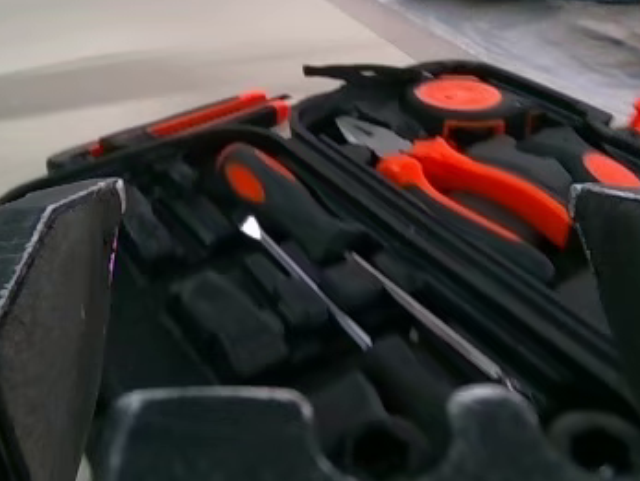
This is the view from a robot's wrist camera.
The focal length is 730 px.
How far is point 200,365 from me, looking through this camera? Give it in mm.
256
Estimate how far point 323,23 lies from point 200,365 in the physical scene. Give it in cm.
37.4
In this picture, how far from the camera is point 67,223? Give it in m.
0.079
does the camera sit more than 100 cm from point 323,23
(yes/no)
No
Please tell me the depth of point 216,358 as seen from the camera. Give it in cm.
25.1
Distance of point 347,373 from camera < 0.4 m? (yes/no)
Yes
